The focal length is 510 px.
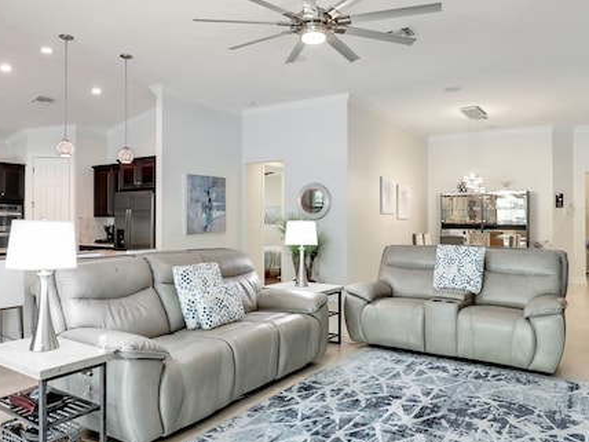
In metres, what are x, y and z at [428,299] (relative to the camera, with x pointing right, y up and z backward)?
(1.27, -0.75, -4.98)

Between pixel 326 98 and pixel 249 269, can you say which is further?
pixel 326 98

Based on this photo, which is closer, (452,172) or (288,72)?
(288,72)

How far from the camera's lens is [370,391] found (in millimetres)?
3681

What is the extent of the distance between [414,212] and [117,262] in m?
7.38

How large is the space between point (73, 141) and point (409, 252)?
5.87 metres

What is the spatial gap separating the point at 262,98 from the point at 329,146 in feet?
3.79

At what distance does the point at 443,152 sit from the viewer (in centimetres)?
1059

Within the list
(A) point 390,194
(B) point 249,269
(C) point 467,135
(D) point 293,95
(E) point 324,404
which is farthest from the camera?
(C) point 467,135

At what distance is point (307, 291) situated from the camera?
471 centimetres

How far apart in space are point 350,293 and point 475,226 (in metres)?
6.02

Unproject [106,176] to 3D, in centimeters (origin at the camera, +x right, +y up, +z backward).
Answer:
(-317, 74, -831)

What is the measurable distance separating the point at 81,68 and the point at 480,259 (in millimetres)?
4674

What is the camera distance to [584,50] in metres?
5.44

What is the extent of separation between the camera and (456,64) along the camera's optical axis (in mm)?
5761

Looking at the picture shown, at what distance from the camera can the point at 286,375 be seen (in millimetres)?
3946

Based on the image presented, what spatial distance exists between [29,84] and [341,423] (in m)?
5.45

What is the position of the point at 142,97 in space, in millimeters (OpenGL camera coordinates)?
(-2106, 1710, -6869)

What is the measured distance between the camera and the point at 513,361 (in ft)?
13.9

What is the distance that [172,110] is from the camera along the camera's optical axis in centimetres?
652

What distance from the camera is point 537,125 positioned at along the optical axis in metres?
9.74

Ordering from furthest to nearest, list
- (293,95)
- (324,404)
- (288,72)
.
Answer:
1. (293,95)
2. (288,72)
3. (324,404)

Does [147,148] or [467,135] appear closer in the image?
[147,148]
